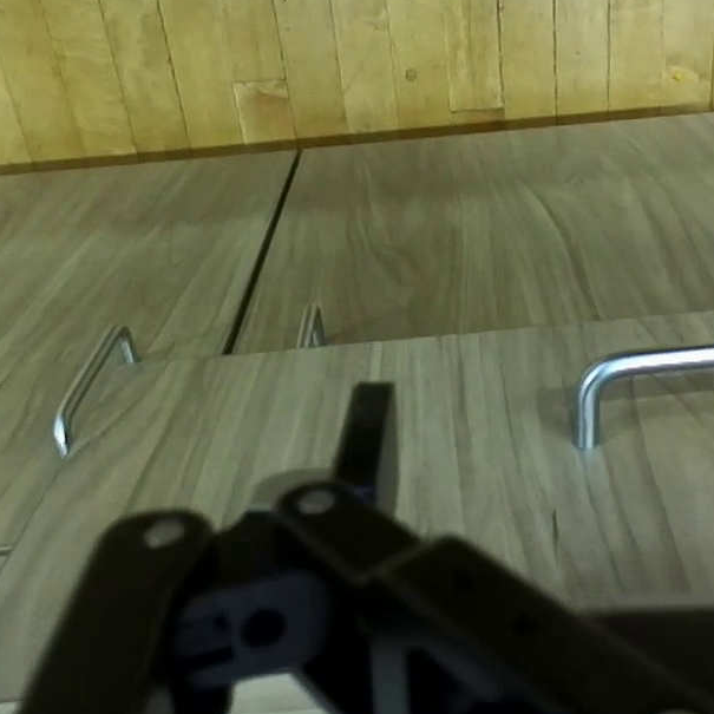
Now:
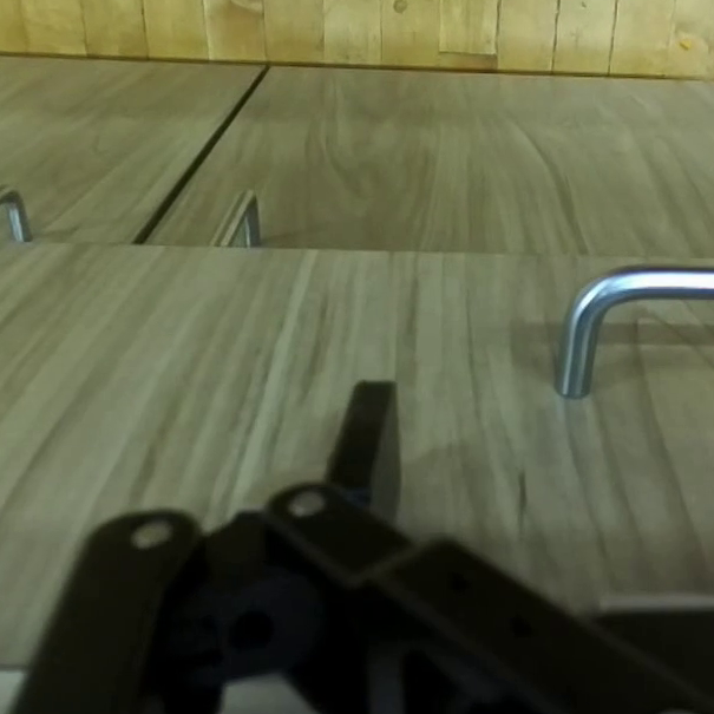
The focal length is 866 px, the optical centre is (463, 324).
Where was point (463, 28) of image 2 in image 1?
[470, 88]
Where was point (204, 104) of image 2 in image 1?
[252, 200]
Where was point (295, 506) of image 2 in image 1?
on the gripper
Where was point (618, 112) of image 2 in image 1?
[619, 160]
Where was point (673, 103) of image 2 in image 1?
[668, 142]
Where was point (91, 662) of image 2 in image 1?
on the gripper
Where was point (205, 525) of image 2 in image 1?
moved
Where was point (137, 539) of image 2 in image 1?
on the gripper
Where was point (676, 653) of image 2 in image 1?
on the gripper
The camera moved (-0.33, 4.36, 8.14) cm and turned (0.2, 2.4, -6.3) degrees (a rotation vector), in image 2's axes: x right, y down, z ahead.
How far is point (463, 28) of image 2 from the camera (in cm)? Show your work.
Match in image 1: (470, 88)
Lens distortion: small
With the camera's turn undone = (470, 88) rotated by (-0.2, -2.4, 6.3) degrees = (459, 91)
Parallax in y = 91 - 28 = 63 px
Pixels from centre = 91 - 324 = -233 px
Depth = (focal length · move down - pixels from centre · move ahead) / parallax = (866 · 4.36 - (-233) · 8.14) / 63 = (3775.76 - (-1896.62)) / 63 = 5672.38 / 63 = 90.0 cm
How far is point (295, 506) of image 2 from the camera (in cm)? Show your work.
Match in image 1: it moves with the camera, so can't triangulate
Depth by eye ≈ 11.4 cm
